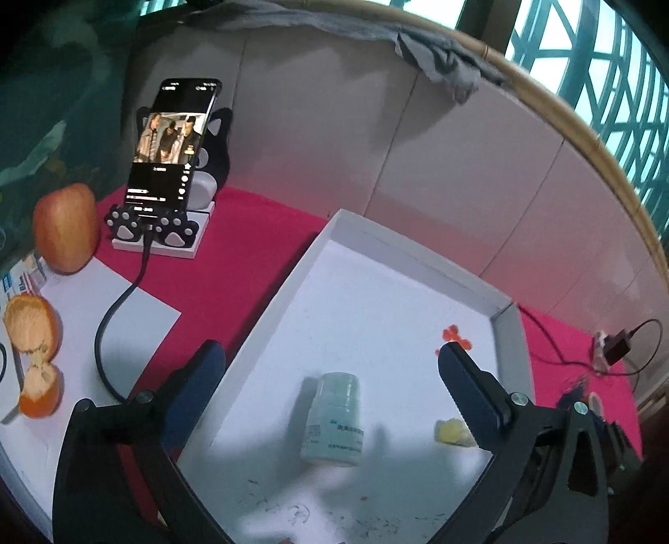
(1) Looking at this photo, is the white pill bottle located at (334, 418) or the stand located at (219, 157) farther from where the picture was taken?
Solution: The stand is deeper.
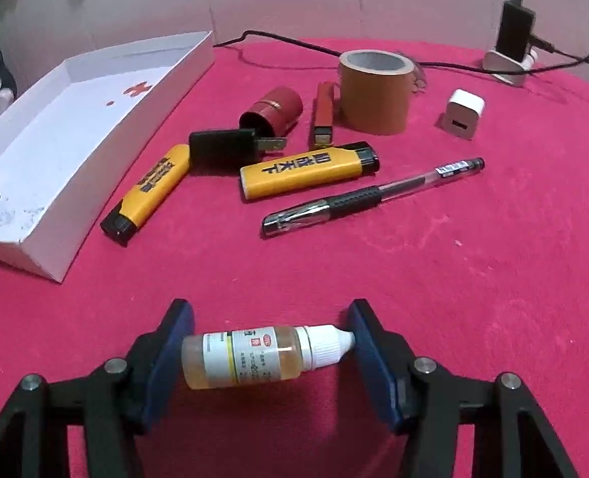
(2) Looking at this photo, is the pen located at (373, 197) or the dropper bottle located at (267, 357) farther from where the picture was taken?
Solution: The pen is deeper.
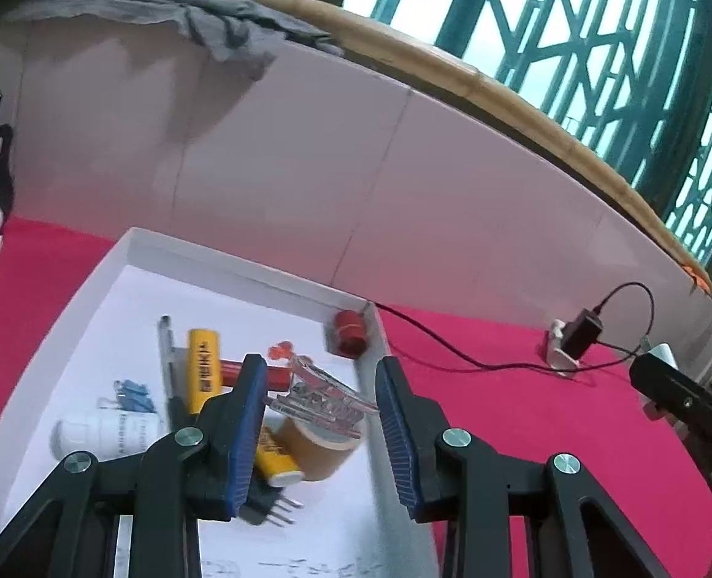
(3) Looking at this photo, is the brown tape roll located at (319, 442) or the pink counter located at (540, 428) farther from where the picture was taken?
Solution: The pink counter is deeper.
